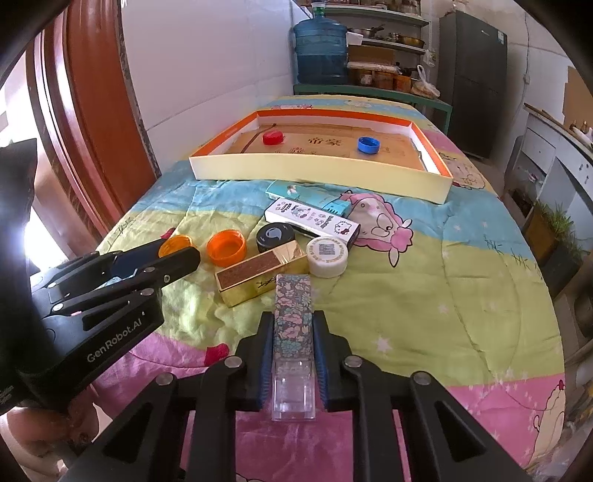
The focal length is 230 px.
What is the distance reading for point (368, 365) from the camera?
72 mm

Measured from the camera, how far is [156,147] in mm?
270

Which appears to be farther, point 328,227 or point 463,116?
point 463,116

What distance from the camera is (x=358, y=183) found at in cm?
21.6

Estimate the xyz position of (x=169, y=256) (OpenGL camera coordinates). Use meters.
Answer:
(-0.084, 0.002, -0.136)

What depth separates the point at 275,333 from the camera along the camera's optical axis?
0.352 ft

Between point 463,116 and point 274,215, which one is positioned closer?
point 274,215

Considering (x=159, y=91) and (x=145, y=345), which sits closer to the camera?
(x=145, y=345)

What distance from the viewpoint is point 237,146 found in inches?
12.19

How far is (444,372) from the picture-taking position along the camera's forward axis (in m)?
0.10

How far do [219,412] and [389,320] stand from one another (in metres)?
0.11

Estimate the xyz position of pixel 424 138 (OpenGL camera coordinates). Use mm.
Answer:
(193, 179, -260)

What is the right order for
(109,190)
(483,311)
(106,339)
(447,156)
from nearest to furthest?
(106,339) → (483,311) → (109,190) → (447,156)

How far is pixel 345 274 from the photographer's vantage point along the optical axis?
0.505 ft

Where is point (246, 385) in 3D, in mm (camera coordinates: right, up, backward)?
(-16, -43, -67)

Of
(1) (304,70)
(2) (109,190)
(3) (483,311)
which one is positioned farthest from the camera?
(1) (304,70)

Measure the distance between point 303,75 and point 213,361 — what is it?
4.128 feet

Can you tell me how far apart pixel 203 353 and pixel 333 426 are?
0.281 feet

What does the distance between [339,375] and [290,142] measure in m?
0.32

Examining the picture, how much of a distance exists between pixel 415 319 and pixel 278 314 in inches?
3.41

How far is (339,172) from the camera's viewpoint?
0.21 meters

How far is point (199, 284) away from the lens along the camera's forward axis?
155 mm

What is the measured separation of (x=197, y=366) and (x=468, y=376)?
167mm
